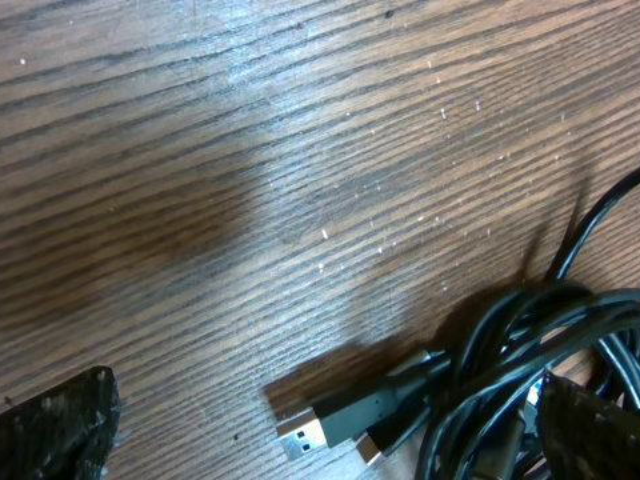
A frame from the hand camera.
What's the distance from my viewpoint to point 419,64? Looks like 130 millimeters.
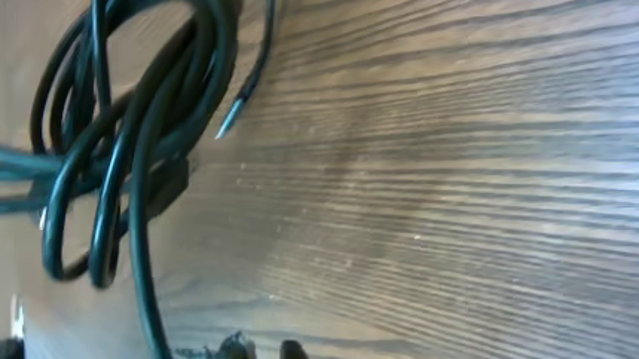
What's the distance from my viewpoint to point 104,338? Looks like 494 millimeters.
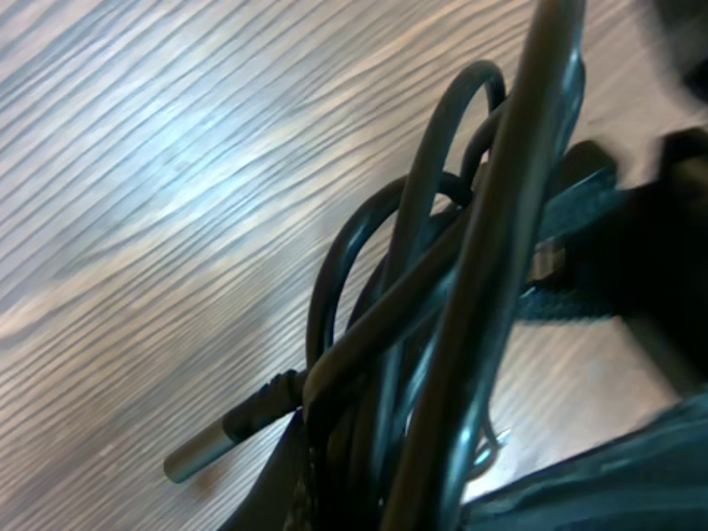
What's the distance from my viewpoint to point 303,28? Looks like 270 millimeters.
